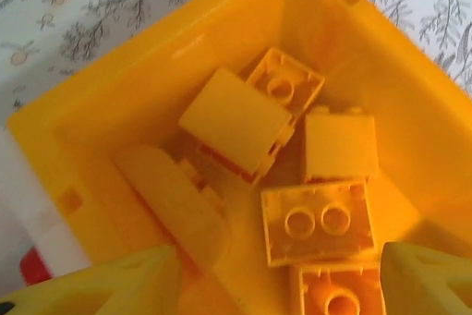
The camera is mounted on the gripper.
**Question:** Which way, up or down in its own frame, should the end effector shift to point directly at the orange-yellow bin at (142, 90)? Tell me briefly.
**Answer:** Move the gripper up.

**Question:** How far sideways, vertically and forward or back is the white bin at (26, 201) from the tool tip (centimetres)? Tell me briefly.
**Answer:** Should be 7.7 cm left, 0.5 cm up and 1.7 cm forward.

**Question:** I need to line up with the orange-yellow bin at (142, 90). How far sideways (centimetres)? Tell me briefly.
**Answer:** That's 5.0 cm left.

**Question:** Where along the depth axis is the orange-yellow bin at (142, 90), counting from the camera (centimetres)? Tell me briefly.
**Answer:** Somewhere near 13.0 cm.

